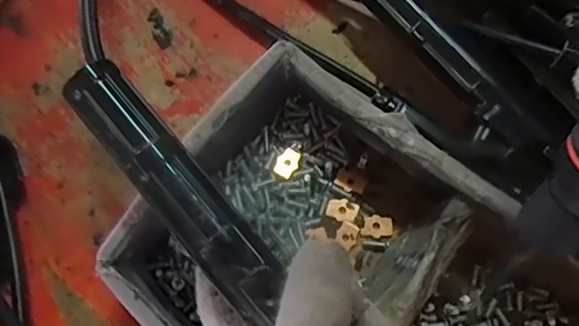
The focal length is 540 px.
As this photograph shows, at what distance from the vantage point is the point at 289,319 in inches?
8.57

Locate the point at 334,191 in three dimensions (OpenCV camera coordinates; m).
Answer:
(0.029, 0.018, 0.347)

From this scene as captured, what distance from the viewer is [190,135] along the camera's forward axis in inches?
11.86

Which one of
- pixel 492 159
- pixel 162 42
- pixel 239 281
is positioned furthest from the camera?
pixel 162 42

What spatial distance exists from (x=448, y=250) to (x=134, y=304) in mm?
169

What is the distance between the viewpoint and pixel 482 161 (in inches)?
12.25

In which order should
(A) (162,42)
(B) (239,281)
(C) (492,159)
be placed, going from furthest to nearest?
(A) (162,42) → (C) (492,159) → (B) (239,281)

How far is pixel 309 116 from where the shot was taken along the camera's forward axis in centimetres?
36.2

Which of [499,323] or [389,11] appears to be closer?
[499,323]

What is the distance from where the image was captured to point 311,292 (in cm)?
21.7

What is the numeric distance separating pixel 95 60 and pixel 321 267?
148mm

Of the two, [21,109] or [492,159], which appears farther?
[21,109]

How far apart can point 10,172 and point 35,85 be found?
0.066 metres

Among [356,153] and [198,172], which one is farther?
[356,153]

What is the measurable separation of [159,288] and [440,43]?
22.6 centimetres

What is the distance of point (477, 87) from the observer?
33.2cm

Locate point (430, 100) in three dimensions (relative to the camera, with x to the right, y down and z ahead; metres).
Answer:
(0.095, -0.042, 0.368)

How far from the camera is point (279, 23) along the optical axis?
0.394 m

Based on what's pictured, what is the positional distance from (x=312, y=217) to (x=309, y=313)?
12.9 centimetres

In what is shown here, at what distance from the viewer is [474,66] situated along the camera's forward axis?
0.331 meters

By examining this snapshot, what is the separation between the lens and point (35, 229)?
1.150ft

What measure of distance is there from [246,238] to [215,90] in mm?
161

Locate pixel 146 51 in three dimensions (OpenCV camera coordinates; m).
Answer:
(-0.103, -0.080, 0.391)
